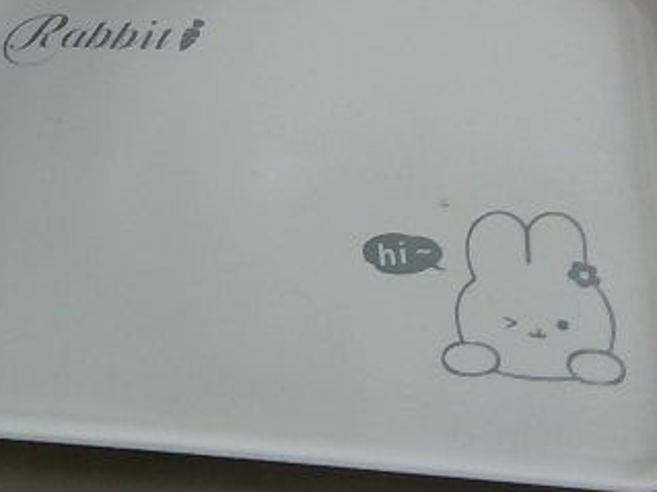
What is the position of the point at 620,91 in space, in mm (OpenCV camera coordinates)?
(113, -60, 376)

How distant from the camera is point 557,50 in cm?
38.5

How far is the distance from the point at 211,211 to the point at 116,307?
51 millimetres

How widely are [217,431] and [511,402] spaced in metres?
0.10

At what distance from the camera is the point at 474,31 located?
39.1 cm

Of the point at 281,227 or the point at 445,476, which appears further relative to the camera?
the point at 281,227

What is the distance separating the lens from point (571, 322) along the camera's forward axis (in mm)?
343

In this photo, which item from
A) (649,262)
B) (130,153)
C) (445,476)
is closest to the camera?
(445,476)

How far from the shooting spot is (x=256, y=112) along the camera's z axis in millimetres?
381

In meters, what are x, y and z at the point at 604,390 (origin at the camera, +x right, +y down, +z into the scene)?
(0.092, 0.047, 0.333)

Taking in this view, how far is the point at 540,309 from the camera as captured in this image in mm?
345

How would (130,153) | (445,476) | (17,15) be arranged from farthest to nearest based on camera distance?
(17,15) → (130,153) → (445,476)

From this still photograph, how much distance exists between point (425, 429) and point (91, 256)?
0.14 meters

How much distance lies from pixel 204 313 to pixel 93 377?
0.149 feet

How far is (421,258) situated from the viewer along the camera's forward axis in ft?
1.16

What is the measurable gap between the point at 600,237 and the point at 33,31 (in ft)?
0.81

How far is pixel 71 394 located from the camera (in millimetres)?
339

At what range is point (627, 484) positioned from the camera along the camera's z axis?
0.31 m

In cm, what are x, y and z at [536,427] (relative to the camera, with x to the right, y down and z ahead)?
(6.8, 5.9, 32.9)

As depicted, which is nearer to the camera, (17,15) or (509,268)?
(509,268)

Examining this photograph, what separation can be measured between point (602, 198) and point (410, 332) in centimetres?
8.8

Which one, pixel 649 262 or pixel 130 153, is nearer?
pixel 649 262

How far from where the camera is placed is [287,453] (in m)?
0.32
